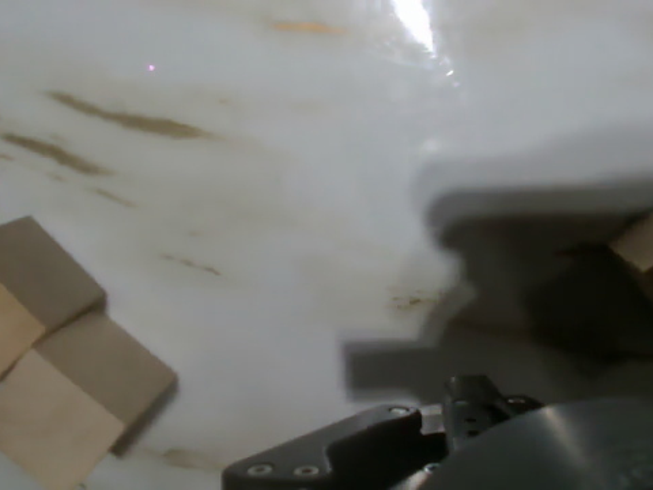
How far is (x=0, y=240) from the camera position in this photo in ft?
0.86

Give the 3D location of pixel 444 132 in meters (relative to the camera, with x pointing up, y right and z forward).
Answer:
(0.047, 0.049, 0.253)

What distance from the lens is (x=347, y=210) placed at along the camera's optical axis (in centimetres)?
26.7

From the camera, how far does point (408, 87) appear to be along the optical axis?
0.826 feet

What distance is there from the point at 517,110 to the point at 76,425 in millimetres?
216

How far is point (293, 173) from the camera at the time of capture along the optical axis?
0.876 feet

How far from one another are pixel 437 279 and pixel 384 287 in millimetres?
24

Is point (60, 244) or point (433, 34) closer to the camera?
point (433, 34)

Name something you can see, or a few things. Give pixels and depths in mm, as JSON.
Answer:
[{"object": "row blocks", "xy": [17, 340], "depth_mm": 248}]

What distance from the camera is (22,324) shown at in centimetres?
24.6

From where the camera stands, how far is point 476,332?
0.27 m

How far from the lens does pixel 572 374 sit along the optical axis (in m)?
0.27

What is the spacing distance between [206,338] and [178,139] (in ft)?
0.30

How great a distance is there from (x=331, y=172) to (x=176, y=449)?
15.5 centimetres

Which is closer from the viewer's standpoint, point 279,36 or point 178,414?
point 279,36

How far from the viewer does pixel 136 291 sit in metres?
0.29

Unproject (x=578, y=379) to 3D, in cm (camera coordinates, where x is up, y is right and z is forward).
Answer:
(-5.9, 11.2, 26.7)

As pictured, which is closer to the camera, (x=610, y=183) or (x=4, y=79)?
(x=610, y=183)
